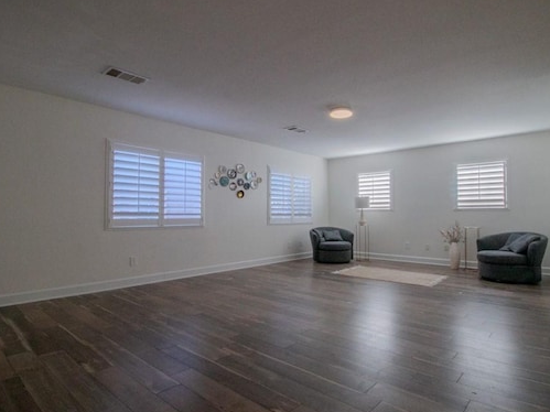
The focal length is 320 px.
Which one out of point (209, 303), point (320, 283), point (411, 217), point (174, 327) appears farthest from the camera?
point (411, 217)

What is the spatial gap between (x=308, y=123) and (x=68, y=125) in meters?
3.35

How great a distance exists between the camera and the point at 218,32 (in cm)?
270

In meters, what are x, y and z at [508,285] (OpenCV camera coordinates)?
(3.44, 1.18, 4.61)

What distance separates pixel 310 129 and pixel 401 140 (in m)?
2.00

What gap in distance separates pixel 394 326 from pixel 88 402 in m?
2.43

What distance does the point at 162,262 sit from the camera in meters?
5.20

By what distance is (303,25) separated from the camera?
8.42 feet

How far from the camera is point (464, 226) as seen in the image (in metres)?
6.28

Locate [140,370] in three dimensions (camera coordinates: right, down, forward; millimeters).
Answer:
(-910, 1123, 2221)

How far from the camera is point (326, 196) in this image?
8.58 meters

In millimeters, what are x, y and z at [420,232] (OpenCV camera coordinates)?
(3143, 586, 6857)

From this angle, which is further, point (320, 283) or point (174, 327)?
point (320, 283)

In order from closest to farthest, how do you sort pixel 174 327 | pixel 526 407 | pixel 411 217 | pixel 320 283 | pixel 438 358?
1. pixel 526 407
2. pixel 438 358
3. pixel 174 327
4. pixel 320 283
5. pixel 411 217

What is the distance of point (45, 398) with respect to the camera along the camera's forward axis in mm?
1908

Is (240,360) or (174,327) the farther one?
(174,327)

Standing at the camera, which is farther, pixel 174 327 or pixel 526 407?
pixel 174 327

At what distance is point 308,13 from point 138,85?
7.52 feet

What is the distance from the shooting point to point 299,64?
3221mm

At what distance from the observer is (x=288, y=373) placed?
2.13 m

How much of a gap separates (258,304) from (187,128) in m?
3.32

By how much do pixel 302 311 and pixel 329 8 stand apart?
2811mm

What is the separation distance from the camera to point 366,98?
13.4 feet
